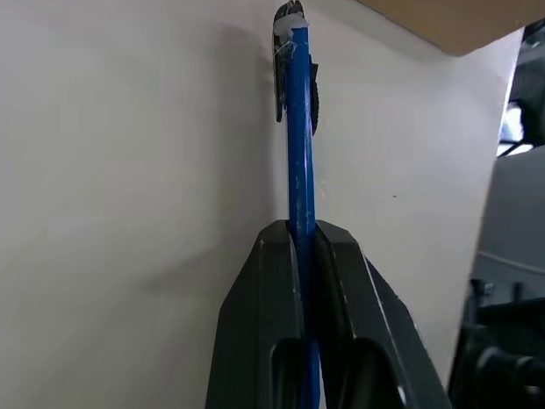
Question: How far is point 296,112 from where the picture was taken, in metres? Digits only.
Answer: 0.095

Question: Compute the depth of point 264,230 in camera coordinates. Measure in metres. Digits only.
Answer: 0.083

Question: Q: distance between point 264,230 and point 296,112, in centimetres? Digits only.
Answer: 3.5

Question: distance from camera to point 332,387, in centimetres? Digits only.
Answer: 6.1

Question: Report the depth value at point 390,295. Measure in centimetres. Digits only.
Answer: 6.5

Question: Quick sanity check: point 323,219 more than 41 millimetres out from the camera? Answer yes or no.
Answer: Yes.

